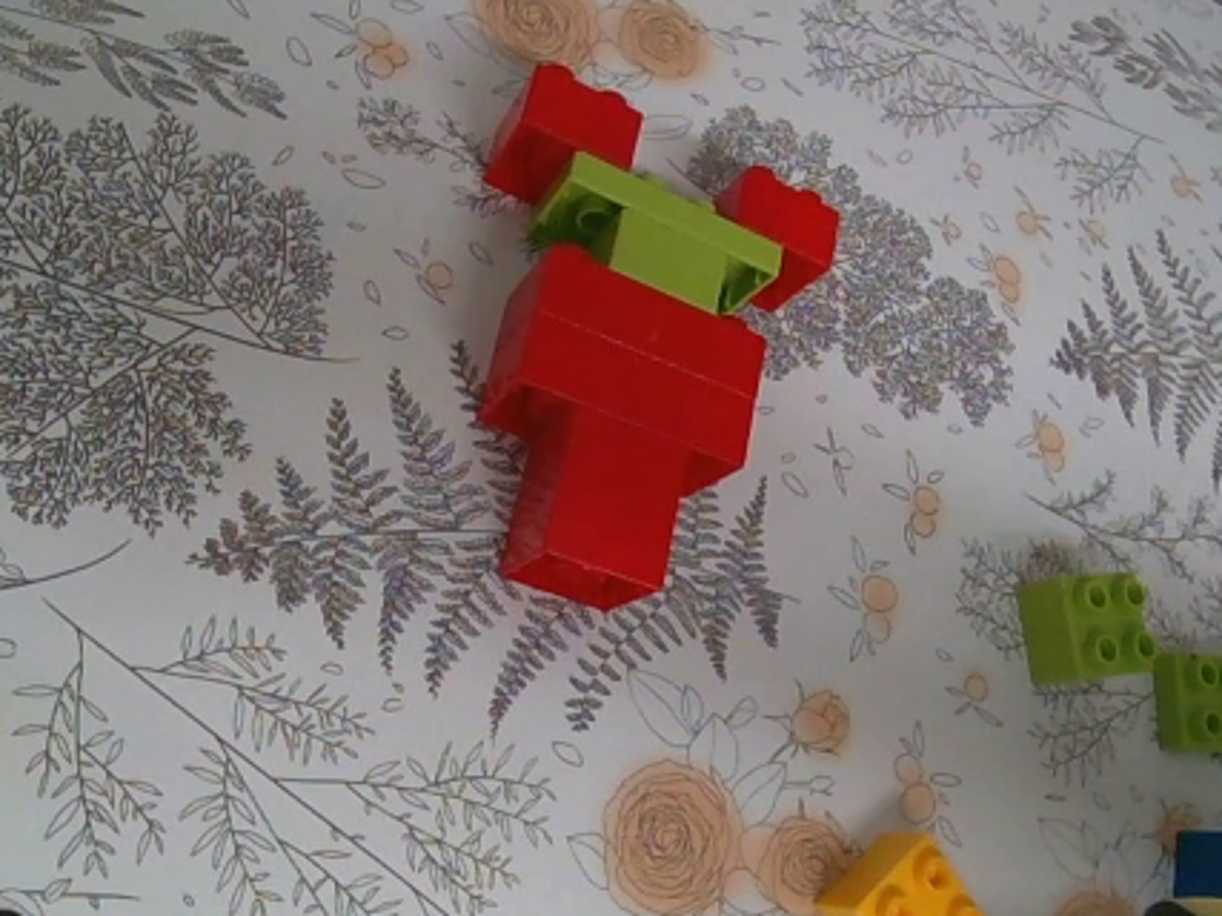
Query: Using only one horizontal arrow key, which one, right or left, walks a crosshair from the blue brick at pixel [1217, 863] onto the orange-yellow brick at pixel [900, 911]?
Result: left
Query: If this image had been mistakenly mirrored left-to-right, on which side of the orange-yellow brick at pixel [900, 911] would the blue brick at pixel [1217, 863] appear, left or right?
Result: left
